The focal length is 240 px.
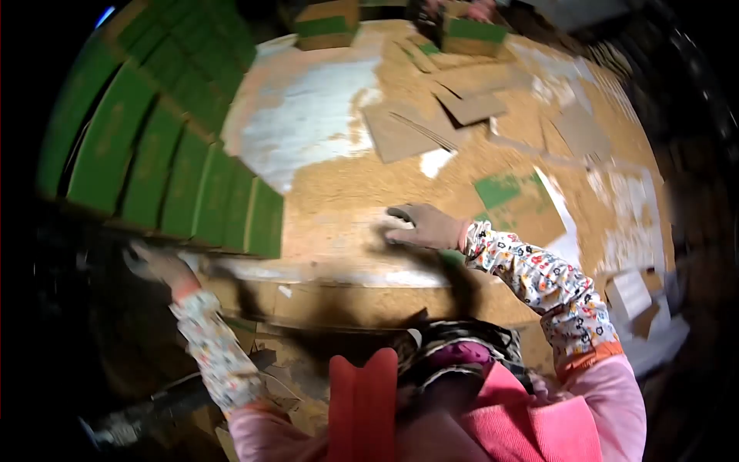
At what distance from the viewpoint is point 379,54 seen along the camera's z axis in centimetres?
78.9

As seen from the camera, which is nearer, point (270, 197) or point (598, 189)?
point (270, 197)

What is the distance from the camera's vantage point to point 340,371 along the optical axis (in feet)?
0.968

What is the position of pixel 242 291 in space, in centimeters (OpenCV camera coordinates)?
(-56.7, 20.7, 74.9)

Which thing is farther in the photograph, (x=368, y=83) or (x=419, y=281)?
(x=368, y=83)

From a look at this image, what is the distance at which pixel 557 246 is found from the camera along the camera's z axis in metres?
0.627

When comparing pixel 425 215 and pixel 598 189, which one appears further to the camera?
pixel 598 189

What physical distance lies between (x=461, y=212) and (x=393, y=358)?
464 mm

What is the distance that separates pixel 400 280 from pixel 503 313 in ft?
1.092

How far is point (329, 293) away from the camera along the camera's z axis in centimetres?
72.9

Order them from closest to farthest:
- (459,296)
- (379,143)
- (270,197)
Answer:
(270,197), (459,296), (379,143)

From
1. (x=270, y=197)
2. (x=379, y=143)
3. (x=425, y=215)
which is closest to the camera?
(x=425, y=215)

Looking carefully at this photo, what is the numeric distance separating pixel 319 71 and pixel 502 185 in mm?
871

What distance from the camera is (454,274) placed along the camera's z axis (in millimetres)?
632

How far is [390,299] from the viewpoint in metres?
0.700

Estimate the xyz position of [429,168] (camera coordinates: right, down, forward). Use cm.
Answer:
(10.9, -20.2, 67.5)

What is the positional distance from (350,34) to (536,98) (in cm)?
90.8

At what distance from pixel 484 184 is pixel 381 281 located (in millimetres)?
411

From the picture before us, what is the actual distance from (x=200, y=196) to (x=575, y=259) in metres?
1.015

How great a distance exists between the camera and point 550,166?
682mm

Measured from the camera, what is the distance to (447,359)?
26.8 centimetres

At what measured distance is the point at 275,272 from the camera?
64.1 cm

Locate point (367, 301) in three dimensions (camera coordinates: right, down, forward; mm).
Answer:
(-79, 198, 707)
